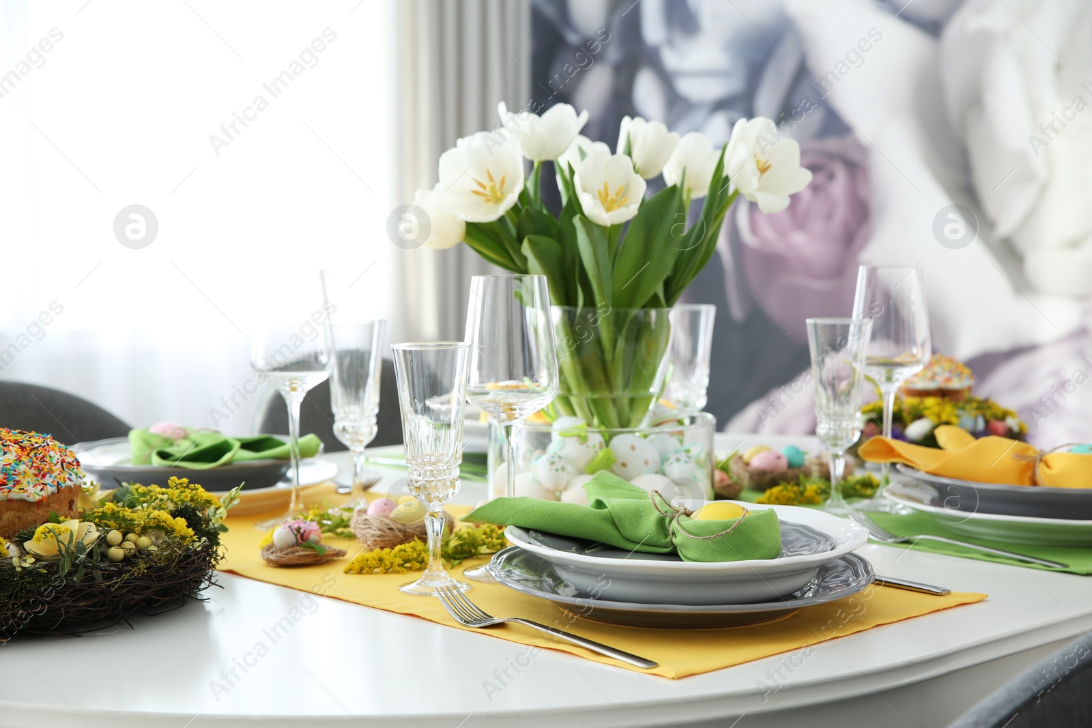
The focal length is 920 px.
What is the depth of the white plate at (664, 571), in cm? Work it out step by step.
Edge pixels: (538, 555), (863, 528)
Real size across the view ≈ 28.3 cm
Size in pixels = √((863 − 538)² + (555 − 528)²) = 326 px
Distance from the camera = focal length × real size / size in pixels = 920 × 28.3 / 326 = 79.9 cm
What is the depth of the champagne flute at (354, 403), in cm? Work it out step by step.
Edge pixels: (359, 322), (354, 507)
Real size across the view ≈ 25.7 cm
Size in pixels = √((359 − 354)² + (507 − 322)²) = 185 px
Distance from the camera = focal length × real size / size in pixels = 920 × 25.7 / 185 = 127.8 cm
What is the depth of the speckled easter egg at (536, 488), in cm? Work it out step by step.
Edge pixels: (515, 491), (557, 496)
Real size across the view ≈ 5.3 cm
Size in pixels = √((557 − 515)² + (496 − 491)²) = 42 px
Distance from the camera = focal length × real size / size in pixels = 920 × 5.3 / 42 = 116.1 cm
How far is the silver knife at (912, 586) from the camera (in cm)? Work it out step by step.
Edge pixels: (874, 579), (950, 593)
Real size across the view ≈ 7.8 cm
Size in pixels = √((950 − 874)² + (593 − 579)²) = 77 px
Distance from the camera = focal length × real size / size in pixels = 920 × 7.8 / 77 = 93.2 cm
